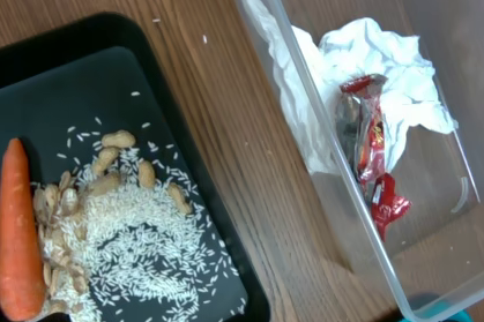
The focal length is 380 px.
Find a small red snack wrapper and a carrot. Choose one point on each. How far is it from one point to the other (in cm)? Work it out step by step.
Small red snack wrapper: pixel (391, 207), depth ≈ 31.7 cm
Carrot: pixel (21, 287), depth ≈ 26.9 cm
Gap in the image plane ≈ 29.0 cm
Depth gap = 31.7 − 26.9 = 4.8 cm
Distance = √(gap in the image plane² + depth gap²) = √(29.0² + 4.8²) = 29.4 cm
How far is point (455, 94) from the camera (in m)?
0.367
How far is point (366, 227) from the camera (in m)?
0.261
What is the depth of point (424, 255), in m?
0.382
